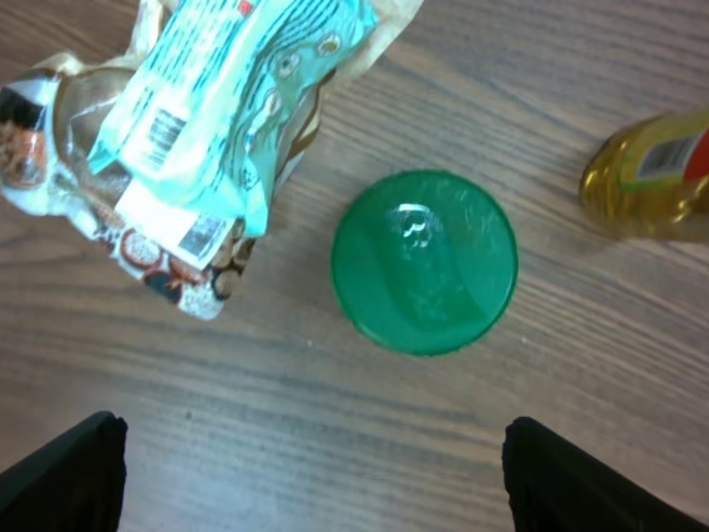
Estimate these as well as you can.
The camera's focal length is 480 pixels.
Query: Would the centre of the photo get closer to the bottle at pixel <692, 178> if the bottle at pixel <692, 178> were nudged slightly leftward?
Result: yes
Query: To move the view from the green lid over to the packet at pixel <176, 238>, should the camera pan right or left?
Result: left
Query: Sliding the green lid straight sideways in the image until it meets the packet at pixel <176, 238>, which direction would it travel: left or right?
Result: left
